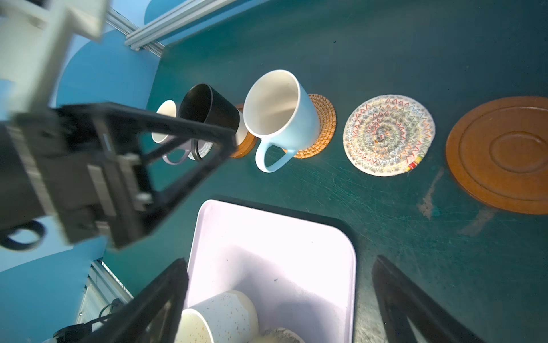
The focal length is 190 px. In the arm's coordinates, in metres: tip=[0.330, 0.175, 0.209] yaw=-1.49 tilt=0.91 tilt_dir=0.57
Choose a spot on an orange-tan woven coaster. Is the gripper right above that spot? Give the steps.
Orange-tan woven coaster: at (322, 104)
Where the gripper would land: (348, 238)
Offset right in the picture ≈ -0.018 m
Offset up in the picture ≈ 0.194 m
Picture right, in the arm's axes = (cos(yaw), sin(yaw)) = (cos(-1.49), sin(-1.49)) = (0.081, -0.997)
Picture up, in the arm's axes = (-sin(yaw), cos(yaw)) = (0.997, 0.081)
Move = offset right · picture right + offset up · picture up = -0.018 · (0.081, -0.997) + 0.194 · (0.997, 0.081) = (0.192, 0.034) m
Goal = tip + move = (0.330, 0.175) + (0.192, 0.034) = (0.522, 0.209) m
Distance to move = √(0.192² + 0.034²) = 0.195 m
Lined up (within 0.02 m)? 0.195 ≥ 0.02, so no
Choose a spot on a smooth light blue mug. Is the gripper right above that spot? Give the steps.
Smooth light blue mug: at (295, 119)
Where the gripper would land: (348, 238)
Offset right in the picture ≈ -0.026 m
Offset up in the picture ≈ 0.127 m
Picture right, in the arm's axes = (cos(yaw), sin(yaw)) = (cos(-1.49), sin(-1.49)) = (0.081, -0.997)
Picture up, in the arm's axes = (-sin(yaw), cos(yaw)) = (0.997, 0.081)
Move = offset right · picture right + offset up · picture up = -0.026 · (0.081, -0.997) + 0.127 · (0.997, 0.081) = (0.125, 0.036) m
Goal = tip + move = (0.330, 0.175) + (0.125, 0.036) = (0.455, 0.211) m
Distance to move = √(0.125² + 0.036²) = 0.130 m
Lined up (within 0.02 m)? 0.130 ≥ 0.02, so no
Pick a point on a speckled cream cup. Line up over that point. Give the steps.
Speckled cream cup: at (221, 319)
Where the gripper would land: (348, 238)
Offset right in the picture ≈ -0.152 m
Offset up in the picture ≈ -0.090 m
Picture right, in the arm's axes = (cos(yaw), sin(yaw)) = (cos(-1.49), sin(-1.49)) = (0.081, -0.997)
Picture up, in the arm's axes = (-sin(yaw), cos(yaw)) = (0.997, 0.081)
Move = offset right · picture right + offset up · picture up = -0.152 · (0.081, -0.997) + (-0.090) · (0.997, 0.081) = (-0.102, 0.144) m
Goal = tip + move = (0.330, 0.175) + (-0.102, 0.144) = (0.228, 0.319) m
Distance to move = √((-0.102)² + 0.144²) = 0.176 m
Lined up already (within 0.02 m)? 0.176 ≥ 0.02, so no
